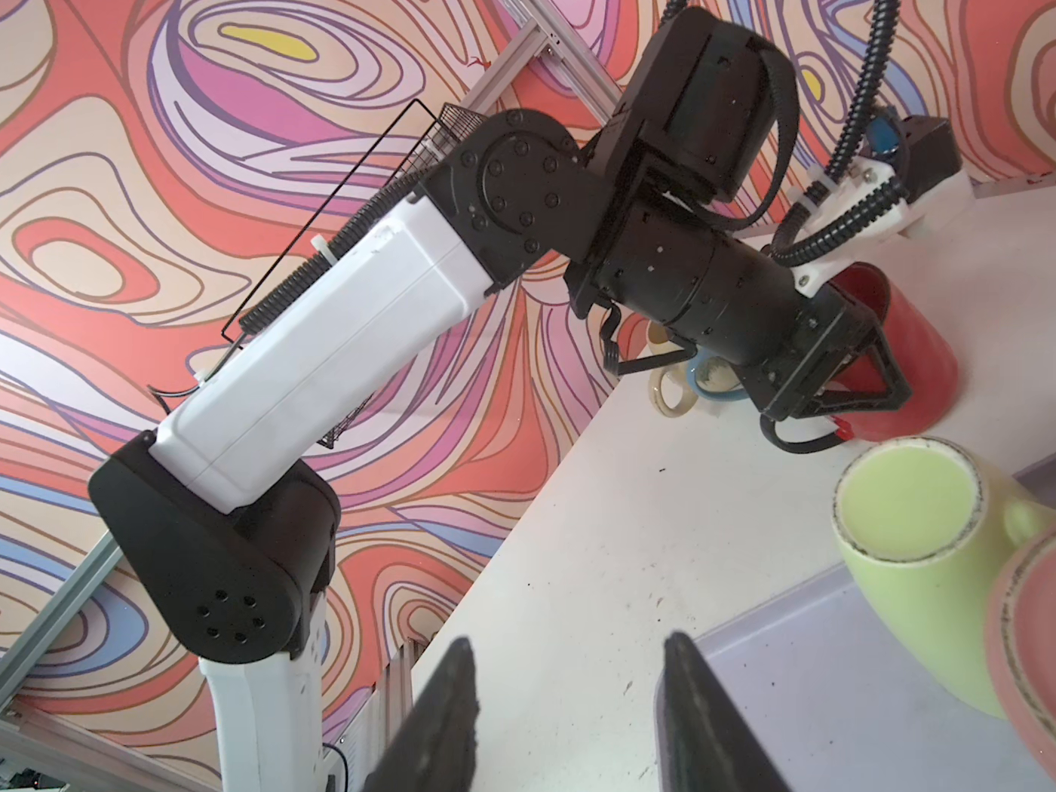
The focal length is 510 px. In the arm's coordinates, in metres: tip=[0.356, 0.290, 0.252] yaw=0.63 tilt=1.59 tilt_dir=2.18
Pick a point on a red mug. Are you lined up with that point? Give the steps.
Red mug: pixel (916, 360)
Spot straight below the gripper: below the image
Error right in the image ≈ 0.133 m
Error up in the image ≈ 0.216 m
Image right, in the arm's axes = (cos(yaw), sin(yaw)) = (cos(0.63), sin(0.63)) = (0.808, 0.589)
Image up, in the arm's axes = (-sin(yaw), cos(yaw)) = (-0.589, 0.808)
Move = error right × image right + error up × image up = 0.133 × (0.808, 0.589) + 0.216 × (-0.589, 0.808) = (-0.020, 0.253) m
Target = tip + move = (0.356, 0.290) + (-0.020, 0.253) = (0.336, 0.543) m
Distance to move = √((-0.020)² + 0.253²) = 0.254 m
Lined up (within 0.02 m)? 0.254 ≥ 0.02, so no
